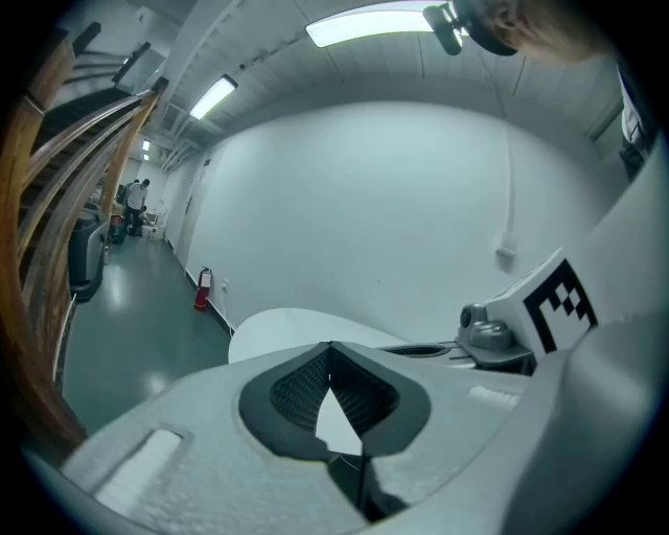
What's the camera's distance to pixel (300, 185)? Answer: Approximately 100.0 cm
Find the depth of pixel (198, 349). Answer: Approximately 91.7 cm
Pixel (293, 228): less than 200 cm from camera? Answer yes or no. Answer: Yes
Figure out whether pixel (240, 190) or pixel (439, 194) is nearer the camera. Answer: Pixel (439, 194)
Is it pixel (317, 123) or pixel (414, 300) that's farther from the camera? Answer: Pixel (317, 123)
